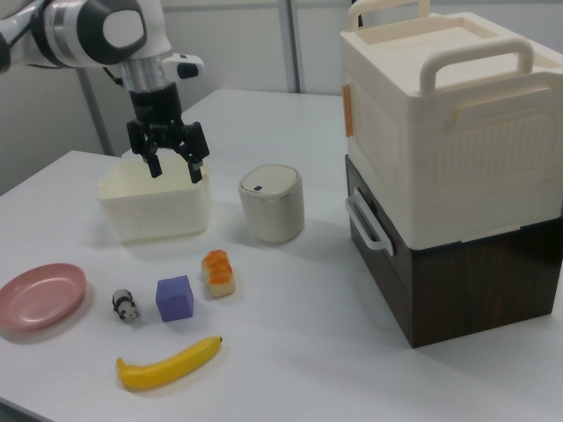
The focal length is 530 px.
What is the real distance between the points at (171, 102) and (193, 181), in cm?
13.7
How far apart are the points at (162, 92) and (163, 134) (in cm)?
7.1
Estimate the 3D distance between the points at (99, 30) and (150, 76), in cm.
12.2
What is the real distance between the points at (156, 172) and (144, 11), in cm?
28.5
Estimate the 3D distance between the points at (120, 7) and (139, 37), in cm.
4.7
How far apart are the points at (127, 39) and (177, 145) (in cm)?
19.6
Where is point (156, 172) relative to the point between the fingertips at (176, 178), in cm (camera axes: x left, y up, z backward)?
3.9, 1.0, -1.6
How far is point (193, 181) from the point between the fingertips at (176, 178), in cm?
5.0
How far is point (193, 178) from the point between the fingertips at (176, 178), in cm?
5.1
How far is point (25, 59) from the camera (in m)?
0.748
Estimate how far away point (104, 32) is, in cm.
70.3
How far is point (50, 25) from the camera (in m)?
0.716
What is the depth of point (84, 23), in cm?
69.3
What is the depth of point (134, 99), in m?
0.844
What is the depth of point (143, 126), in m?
0.897
